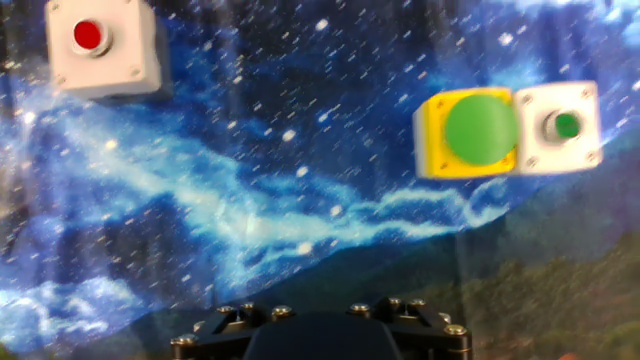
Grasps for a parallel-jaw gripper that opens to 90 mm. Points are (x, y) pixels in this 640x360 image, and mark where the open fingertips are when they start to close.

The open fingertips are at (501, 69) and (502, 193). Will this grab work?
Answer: Yes

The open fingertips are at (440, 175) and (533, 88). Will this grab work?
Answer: No

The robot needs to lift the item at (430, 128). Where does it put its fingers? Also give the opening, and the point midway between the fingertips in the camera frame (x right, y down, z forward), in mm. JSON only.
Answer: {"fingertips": [[500, 73], [507, 189]], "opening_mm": 80, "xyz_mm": [123, -37, 310]}

